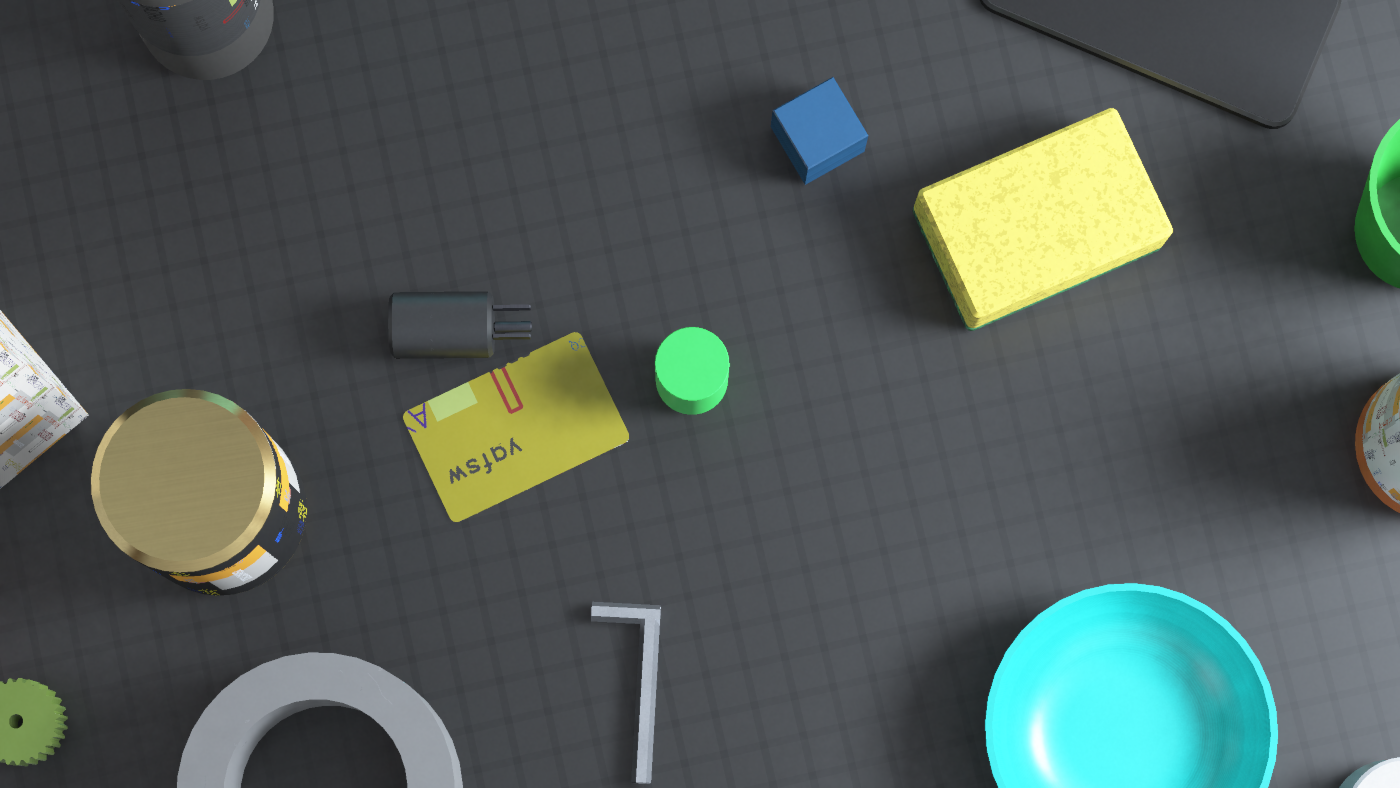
Input: Checking: how far is the gear located at x=35, y=724 from the cylinder located at x=691, y=370? Reply in plain English.
Output: I'd say 32 centimeters.
Input: Checking: how far is the charger located at x=449, y=324 from the card located at x=516, y=427? Reply in plain English.
Output: I'd say 6 centimeters.
Input: Checking: how far is the point at x=1399, y=784 from the point at x=582, y=297? Reply in plain English.
Output: I'd say 41 centimeters.
Input: Checking: how far is the point at x=1059, y=681 from the point at x=961, y=249? Reply in plain English.
Output: I'd say 19 centimeters.
Input: Checking: how far is the point at x=966, y=197 from the point at x=795, y=248? Reply in plain English.
Output: I'd say 8 centimeters.
Input: what depth is the charger located at x=449, y=324 at
Reply in plain English.
Output: Roughly 131 centimeters.
Input: Determine whether the card located at x=516, y=427 is positioned at a distance of less than 100 centimeters from the camera.
Output: no
